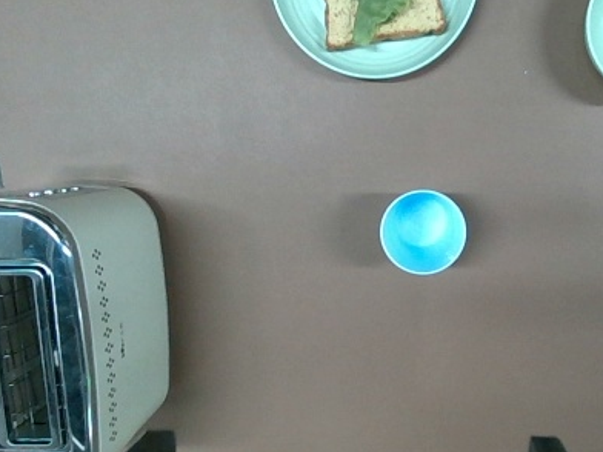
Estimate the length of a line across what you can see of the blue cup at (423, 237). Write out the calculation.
Physical size ≈ 8.6 cm
Endpoints: (423, 189), (423, 274)
Size in pixels = 274 − 189 = 85 px
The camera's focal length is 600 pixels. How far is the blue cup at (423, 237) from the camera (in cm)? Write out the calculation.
Distance from the camera = focal length × physical size ÷ size in pixels = 600 × 8.6 ÷ 85 = 60.7 cm
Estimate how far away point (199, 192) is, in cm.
61.6
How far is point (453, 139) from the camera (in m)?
0.604
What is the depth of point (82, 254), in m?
0.461
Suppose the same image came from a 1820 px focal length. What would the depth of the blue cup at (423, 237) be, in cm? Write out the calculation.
Distance from the camera = focal length × physical size ÷ size in pixels = 1820 × 8.6 ÷ 85 = 184.1 cm
